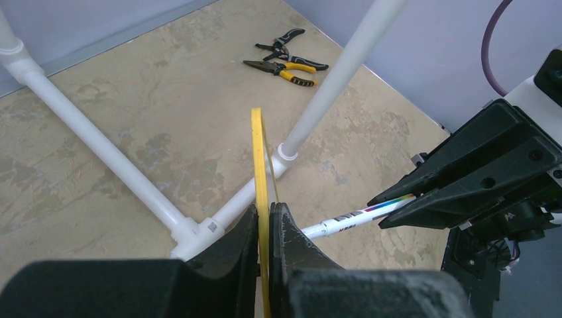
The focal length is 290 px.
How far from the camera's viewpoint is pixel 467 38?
630 mm

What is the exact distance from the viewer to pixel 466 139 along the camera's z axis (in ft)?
0.713

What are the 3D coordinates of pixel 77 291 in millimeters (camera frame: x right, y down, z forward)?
(-23, 14, 31)

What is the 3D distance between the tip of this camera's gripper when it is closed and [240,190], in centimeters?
28.0

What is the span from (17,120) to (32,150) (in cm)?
5.0

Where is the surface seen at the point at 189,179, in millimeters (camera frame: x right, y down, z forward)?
(-143, 27, 425)

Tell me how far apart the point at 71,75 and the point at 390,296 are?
1.792ft

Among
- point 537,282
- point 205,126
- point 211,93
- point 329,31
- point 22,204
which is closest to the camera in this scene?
point 22,204

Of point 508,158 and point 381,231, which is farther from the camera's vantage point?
point 381,231

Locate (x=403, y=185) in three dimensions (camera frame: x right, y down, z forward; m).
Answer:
(0.092, 0.019, 0.219)

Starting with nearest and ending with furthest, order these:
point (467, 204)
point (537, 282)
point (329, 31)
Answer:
point (467, 204), point (537, 282), point (329, 31)

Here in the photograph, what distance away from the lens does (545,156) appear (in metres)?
0.188

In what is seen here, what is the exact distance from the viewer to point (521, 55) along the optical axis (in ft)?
1.973

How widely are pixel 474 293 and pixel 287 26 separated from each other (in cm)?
68.5

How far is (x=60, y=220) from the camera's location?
1.117 ft

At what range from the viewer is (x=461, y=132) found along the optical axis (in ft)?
0.726

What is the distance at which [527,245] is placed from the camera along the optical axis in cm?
62.6

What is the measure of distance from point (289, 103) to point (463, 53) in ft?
1.417

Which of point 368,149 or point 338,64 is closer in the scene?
point 338,64

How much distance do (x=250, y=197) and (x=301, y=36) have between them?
0.464 m

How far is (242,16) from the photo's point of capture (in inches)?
25.59

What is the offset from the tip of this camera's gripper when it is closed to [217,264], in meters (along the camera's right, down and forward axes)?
(-0.010, 0.003, -0.073)

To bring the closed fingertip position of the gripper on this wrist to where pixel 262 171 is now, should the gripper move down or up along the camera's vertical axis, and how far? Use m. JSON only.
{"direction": "up", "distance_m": 0.019}

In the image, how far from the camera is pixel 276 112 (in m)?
0.549

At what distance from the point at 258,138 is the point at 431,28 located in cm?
67.9

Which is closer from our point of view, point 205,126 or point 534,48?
point 205,126

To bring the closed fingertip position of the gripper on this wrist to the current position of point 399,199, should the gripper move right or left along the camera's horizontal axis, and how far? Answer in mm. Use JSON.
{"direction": "right", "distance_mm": 96}
